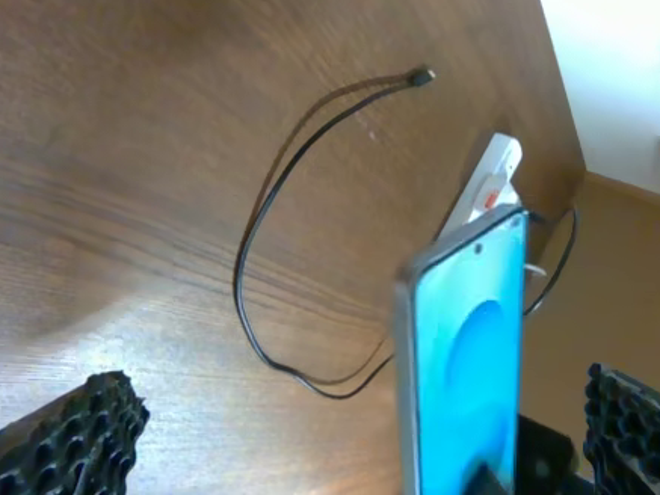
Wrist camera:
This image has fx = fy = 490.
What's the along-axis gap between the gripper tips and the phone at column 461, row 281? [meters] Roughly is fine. Close to 0.06 m.
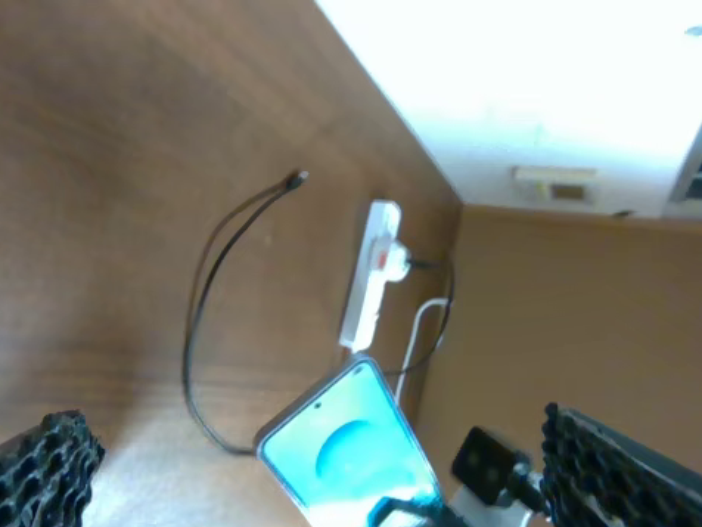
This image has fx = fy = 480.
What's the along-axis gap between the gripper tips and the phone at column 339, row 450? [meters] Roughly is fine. Close to 0.11 m.
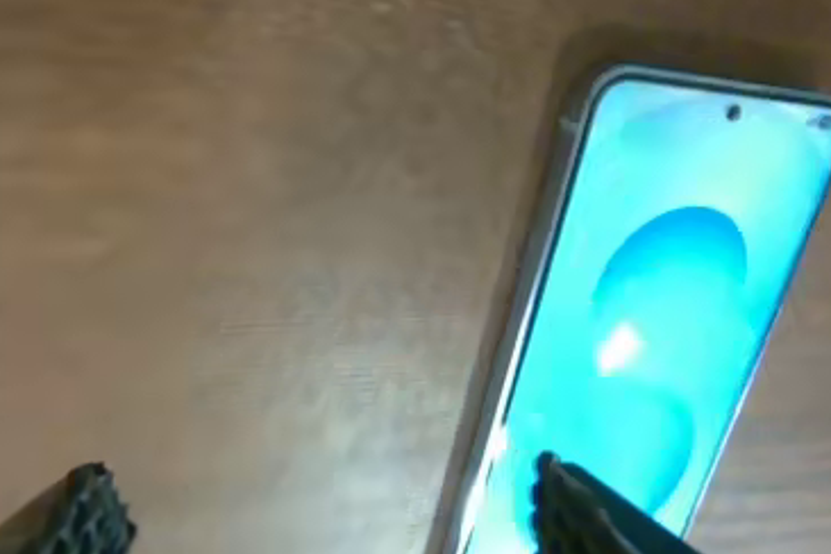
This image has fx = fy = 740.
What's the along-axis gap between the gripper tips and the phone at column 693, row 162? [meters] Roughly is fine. Close to 0.07 m.
